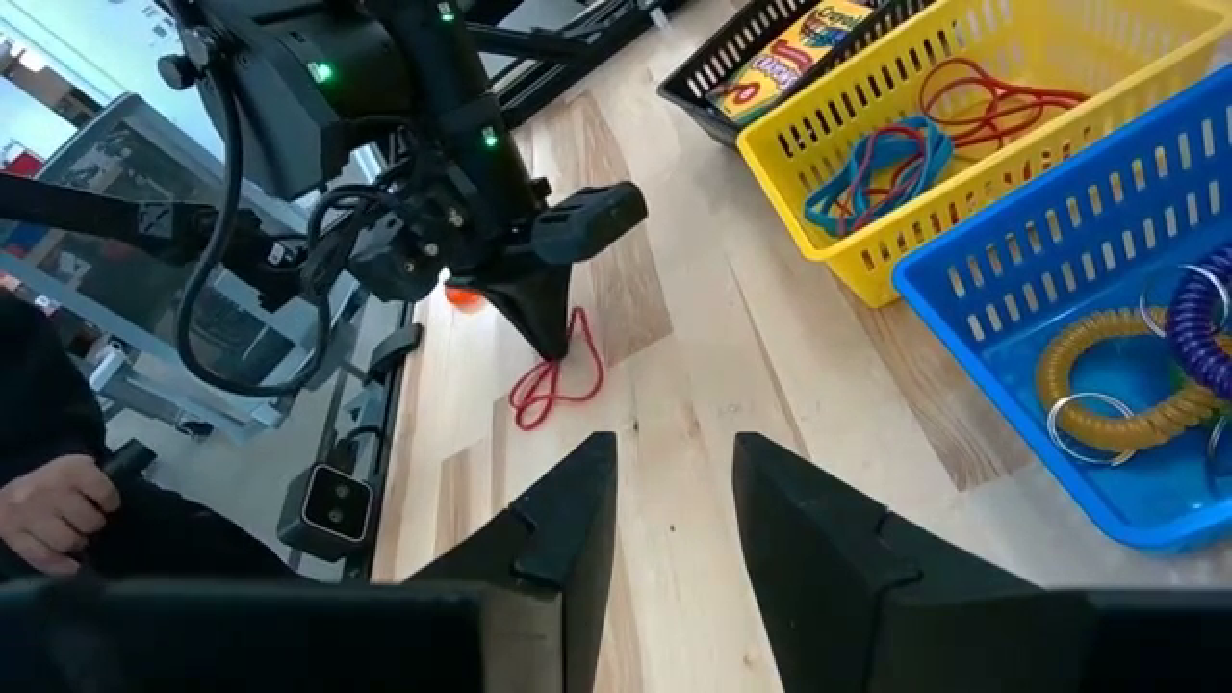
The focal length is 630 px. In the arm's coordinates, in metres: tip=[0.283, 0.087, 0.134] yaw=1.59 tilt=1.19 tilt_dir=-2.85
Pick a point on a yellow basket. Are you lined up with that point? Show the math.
Yellow basket: at (1123, 51)
Where the gripper would land if lowered straight down: (914, 669)
Error right in the picture ≈ 0.153 m
Error up in the picture ≈ 0.196 m
Picture right, in the arm's axes = (cos(yaw), sin(yaw)) = (cos(1.59), sin(1.59)) = (-0.019, 1.000)
Picture up, in the arm's axes = (-sin(yaw), cos(yaw)) = (-1.000, -0.019)
Move = error right × picture right + error up × picture up = 0.153 × (-0.019, 1.000) + 0.196 × (-1.000, -0.019) = (-0.199, 0.149) m
New position = tip + move = (0.283, 0.087) + (-0.199, 0.149) = (0.084, 0.236) m
Length of the move = √((-0.199)² + 0.149²) = 0.249 m
Lined up (within 0.02 m)? 0.249 ≥ 0.02, so no
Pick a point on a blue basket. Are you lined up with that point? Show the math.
Blue basket: at (1053, 258)
Where the gripper would land if lowered straight down: (914, 669)
Error right in the picture ≈ 0.092 m
Error up in the picture ≈ 0.113 m
Picture right, in the arm's axes = (cos(yaw), sin(yaw)) = (cos(1.59), sin(1.59)) = (-0.019, 1.000)
Picture up, in the arm's axes = (-sin(yaw), cos(yaw)) = (-1.000, -0.019)
Move = error right × picture right + error up × picture up = 0.092 × (-0.019, 1.000) + 0.113 × (-1.000, -0.019) = (-0.115, 0.090) m
New position = tip + move = (0.283, 0.087) + (-0.115, 0.090) = (0.168, 0.177) m
Length of the move = √((-0.115)² + 0.090²) = 0.146 m
Lined up (within 0.02 m)? 0.146 ≥ 0.02, so no
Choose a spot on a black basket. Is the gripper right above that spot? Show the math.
Black basket: at (695, 79)
Where the gripper would land if lowered straight down: (914, 669)
Error right in the picture ≈ -0.016 m
Error up in the picture ≈ 0.351 m
Picture right, in the arm's axes = (cos(yaw), sin(yaw)) = (cos(1.59), sin(1.59)) = (-0.019, 1.000)
Picture up, in the arm's axes = (-sin(yaw), cos(yaw)) = (-1.000, -0.019)
Move = error right × picture right + error up × picture up = -0.016 × (-0.019, 1.000) + 0.351 × (-1.000, -0.019) = (-0.351, -0.023) m
New position = tip + move = (0.283, 0.087) + (-0.351, -0.023) = (-0.068, 0.064) m
Length of the move = √((-0.351)² + (-0.023)²) = 0.352 m
Lined up (within 0.02 m)? 0.352 ≥ 0.02, so no
